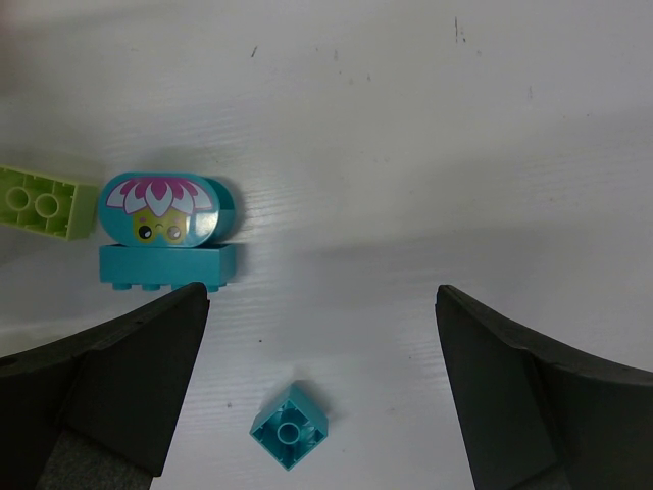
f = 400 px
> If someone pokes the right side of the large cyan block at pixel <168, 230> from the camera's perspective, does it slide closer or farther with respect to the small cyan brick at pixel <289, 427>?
farther
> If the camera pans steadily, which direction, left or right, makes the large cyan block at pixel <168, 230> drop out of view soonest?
right
